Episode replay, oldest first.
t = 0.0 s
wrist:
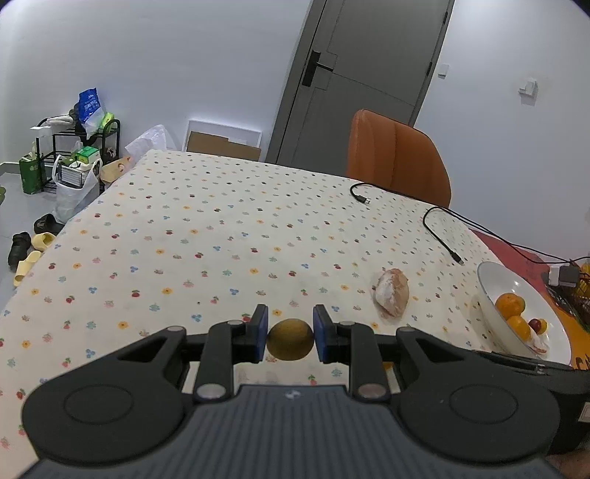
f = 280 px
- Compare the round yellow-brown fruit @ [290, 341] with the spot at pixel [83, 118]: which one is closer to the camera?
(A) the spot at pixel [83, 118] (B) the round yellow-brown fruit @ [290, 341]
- (B)
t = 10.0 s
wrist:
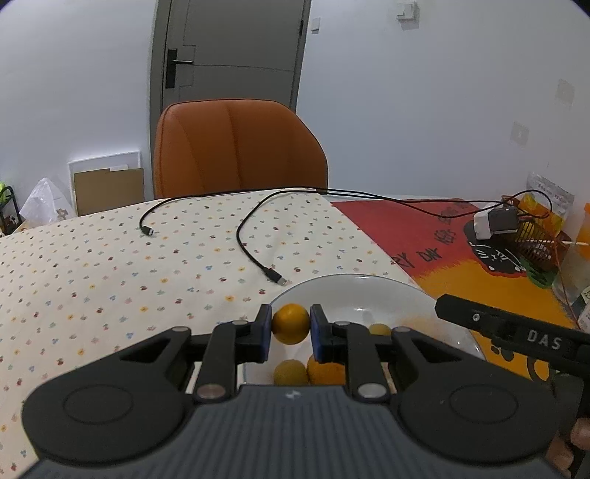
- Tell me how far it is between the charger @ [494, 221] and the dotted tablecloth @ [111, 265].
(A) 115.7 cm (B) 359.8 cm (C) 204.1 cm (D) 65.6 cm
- (D)
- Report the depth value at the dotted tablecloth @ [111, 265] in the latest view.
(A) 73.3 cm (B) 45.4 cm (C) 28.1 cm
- (C)
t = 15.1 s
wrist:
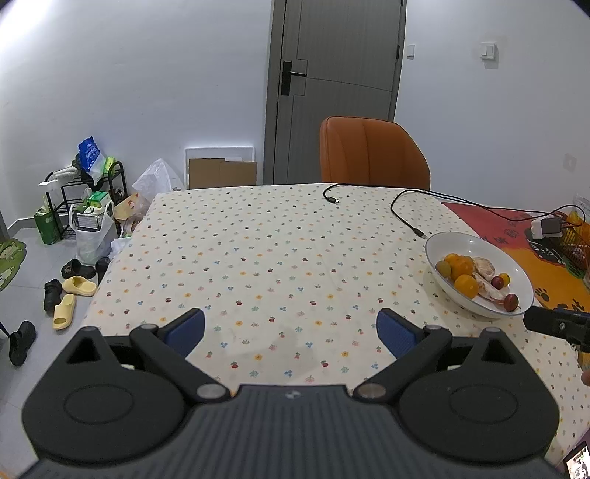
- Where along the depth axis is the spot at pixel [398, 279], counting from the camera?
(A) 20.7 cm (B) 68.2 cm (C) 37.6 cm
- (C)
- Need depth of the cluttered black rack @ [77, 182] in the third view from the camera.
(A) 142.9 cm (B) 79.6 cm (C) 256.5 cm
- (A)
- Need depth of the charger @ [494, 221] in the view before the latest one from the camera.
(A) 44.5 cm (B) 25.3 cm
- (A)
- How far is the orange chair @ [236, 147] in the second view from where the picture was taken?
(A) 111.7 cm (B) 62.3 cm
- (B)
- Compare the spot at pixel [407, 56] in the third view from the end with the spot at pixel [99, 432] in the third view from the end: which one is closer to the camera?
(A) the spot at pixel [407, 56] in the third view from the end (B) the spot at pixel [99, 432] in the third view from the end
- (B)
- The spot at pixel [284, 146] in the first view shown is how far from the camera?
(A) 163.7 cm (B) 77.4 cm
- (A)
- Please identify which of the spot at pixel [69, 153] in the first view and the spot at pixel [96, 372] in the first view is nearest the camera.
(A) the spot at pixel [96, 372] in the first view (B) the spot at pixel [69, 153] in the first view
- (A)
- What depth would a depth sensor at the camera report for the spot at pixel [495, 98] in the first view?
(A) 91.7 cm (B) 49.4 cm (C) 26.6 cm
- (A)
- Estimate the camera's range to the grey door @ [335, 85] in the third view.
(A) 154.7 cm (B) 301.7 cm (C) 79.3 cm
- (A)
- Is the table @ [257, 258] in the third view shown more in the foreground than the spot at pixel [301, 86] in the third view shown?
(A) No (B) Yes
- (B)
